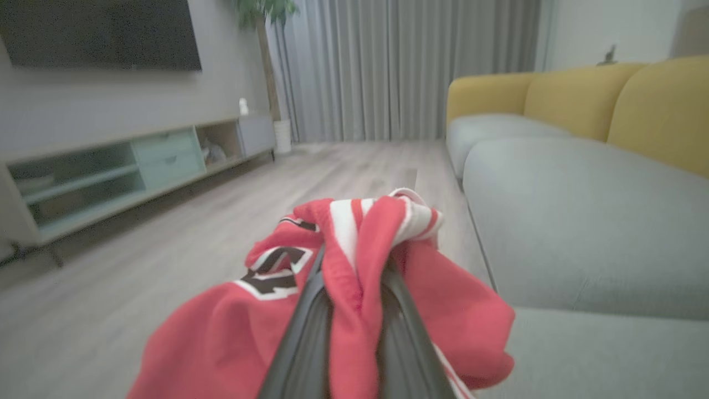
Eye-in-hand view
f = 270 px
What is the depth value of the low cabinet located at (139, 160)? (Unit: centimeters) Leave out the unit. 150.3
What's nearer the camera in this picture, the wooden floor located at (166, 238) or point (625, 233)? point (625, 233)
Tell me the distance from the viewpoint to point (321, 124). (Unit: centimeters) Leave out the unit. 366.1
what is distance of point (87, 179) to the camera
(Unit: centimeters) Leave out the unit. 129.0
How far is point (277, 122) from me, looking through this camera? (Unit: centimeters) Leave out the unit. 297.5
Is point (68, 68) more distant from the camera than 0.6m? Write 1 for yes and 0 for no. 1
